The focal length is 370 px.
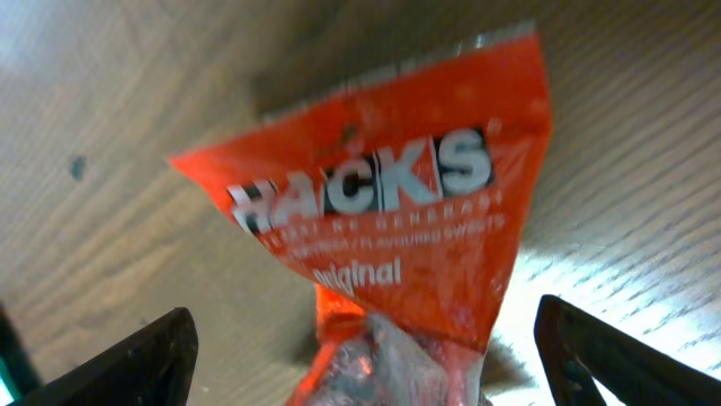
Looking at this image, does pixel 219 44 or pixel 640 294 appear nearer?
pixel 640 294

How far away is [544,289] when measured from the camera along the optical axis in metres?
0.137

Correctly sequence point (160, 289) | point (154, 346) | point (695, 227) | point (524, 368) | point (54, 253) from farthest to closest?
point (54, 253) > point (160, 289) > point (524, 368) > point (695, 227) > point (154, 346)

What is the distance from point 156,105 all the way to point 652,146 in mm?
213

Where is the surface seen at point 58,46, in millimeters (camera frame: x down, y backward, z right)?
(-86, -202, -167)

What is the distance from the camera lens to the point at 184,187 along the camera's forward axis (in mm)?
186

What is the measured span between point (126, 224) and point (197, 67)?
0.319 feet

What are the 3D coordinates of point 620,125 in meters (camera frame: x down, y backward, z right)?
(-0.026, -0.123, 0.089)

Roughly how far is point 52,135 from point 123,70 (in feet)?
0.224

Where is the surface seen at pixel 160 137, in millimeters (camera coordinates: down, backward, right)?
(-33, -187, -101)

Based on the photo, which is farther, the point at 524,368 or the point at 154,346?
the point at 524,368

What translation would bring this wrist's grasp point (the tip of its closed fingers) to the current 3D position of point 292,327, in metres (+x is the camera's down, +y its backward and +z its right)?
(0.026, -0.081, -0.031)

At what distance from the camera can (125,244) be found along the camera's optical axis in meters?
0.204

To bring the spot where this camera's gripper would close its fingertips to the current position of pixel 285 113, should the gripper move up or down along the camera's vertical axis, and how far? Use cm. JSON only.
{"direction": "up", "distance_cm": 7.4}

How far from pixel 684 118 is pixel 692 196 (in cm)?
2.6

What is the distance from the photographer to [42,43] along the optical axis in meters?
0.205

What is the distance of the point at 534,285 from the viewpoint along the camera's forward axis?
5.45 inches

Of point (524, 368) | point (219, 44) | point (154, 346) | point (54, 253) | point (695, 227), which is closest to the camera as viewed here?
point (154, 346)

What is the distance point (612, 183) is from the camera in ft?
0.414

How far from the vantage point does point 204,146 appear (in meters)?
0.178

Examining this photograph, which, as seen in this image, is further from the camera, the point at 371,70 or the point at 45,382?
the point at 45,382

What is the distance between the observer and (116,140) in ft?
0.645

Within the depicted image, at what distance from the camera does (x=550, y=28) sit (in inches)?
4.97

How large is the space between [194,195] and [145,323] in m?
0.085

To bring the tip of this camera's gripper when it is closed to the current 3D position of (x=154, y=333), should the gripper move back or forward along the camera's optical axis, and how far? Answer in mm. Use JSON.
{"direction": "back", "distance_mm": 20}

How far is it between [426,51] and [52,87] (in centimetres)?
21.2

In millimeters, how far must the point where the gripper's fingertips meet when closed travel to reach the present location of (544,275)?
82
